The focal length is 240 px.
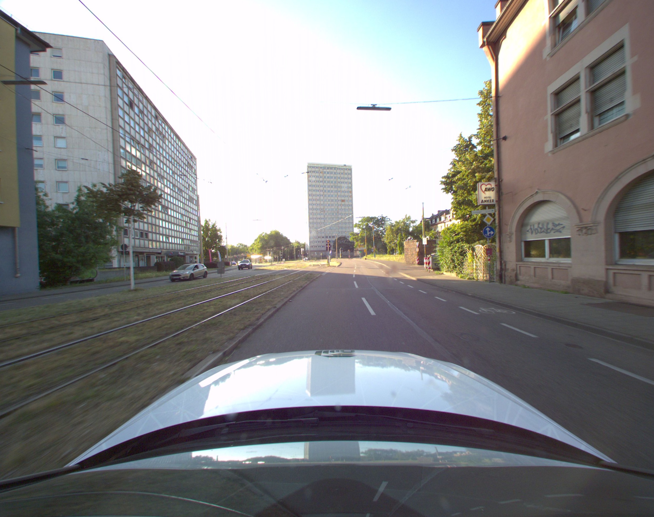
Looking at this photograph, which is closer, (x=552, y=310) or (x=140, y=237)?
(x=552, y=310)

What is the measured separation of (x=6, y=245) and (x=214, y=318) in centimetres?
1736

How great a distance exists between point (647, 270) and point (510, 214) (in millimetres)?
5428

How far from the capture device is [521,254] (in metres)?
11.2

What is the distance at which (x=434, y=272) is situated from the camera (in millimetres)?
20492

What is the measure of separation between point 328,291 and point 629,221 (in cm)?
1015

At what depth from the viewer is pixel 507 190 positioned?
1162 cm

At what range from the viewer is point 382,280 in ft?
54.2

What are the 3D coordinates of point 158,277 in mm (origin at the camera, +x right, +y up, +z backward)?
(-18156, -2091, -25621)

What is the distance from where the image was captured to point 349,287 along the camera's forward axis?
42.3 feet

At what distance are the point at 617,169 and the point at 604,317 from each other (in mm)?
4588

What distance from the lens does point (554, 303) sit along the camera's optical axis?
7.24 metres

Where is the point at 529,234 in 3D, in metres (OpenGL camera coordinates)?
(8.65, 0.96, -10.70)

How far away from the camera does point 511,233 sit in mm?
11406

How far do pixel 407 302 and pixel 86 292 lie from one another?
808 inches

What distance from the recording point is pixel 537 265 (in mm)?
10011

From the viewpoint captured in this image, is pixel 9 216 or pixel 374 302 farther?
pixel 9 216

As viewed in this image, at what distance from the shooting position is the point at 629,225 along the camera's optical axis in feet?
23.1

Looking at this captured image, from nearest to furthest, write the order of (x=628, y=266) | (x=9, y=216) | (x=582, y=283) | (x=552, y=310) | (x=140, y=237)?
(x=552, y=310)
(x=628, y=266)
(x=582, y=283)
(x=9, y=216)
(x=140, y=237)

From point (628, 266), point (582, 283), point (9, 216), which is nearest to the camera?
point (628, 266)

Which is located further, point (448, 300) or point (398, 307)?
point (448, 300)

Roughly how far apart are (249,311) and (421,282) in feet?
38.9

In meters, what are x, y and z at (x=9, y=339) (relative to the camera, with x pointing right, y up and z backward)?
(-6.22, -1.57, -4.73)
